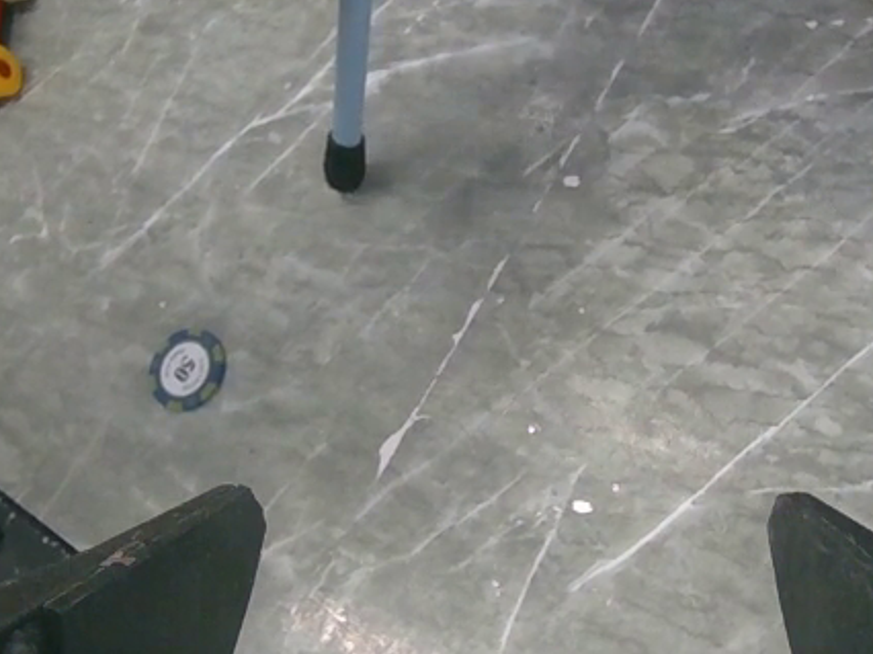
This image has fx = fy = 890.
How far ahead of the fingertips is the chip, measured along the gripper's pointing direction?
Around 20.1 centimeters to go.

Find the left/right offset of the chip relative to the tips of the gripper.
Maybe 16.0 centimeters left.

